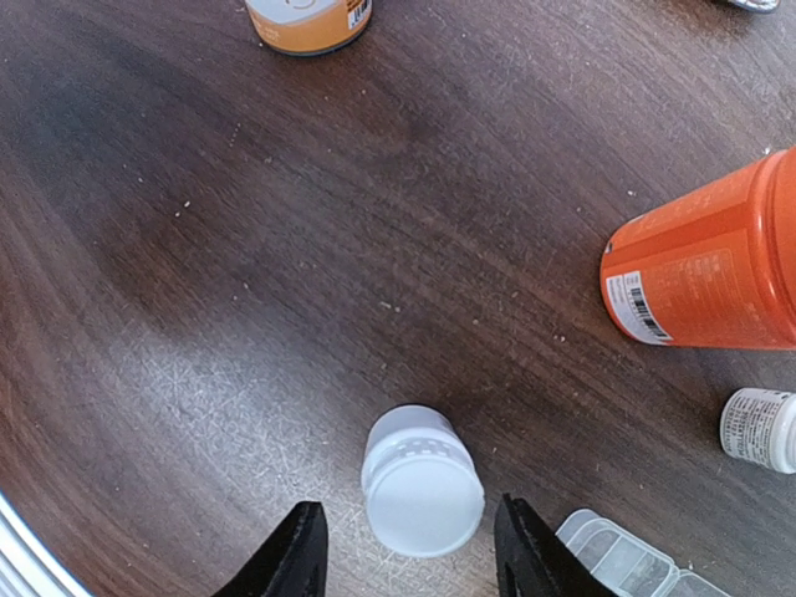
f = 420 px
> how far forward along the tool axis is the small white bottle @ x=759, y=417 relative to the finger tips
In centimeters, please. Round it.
4
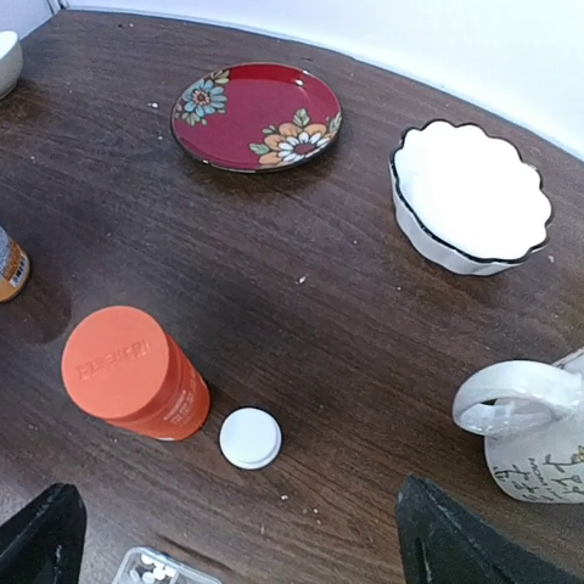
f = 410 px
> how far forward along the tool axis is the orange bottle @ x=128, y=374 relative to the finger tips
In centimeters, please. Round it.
8
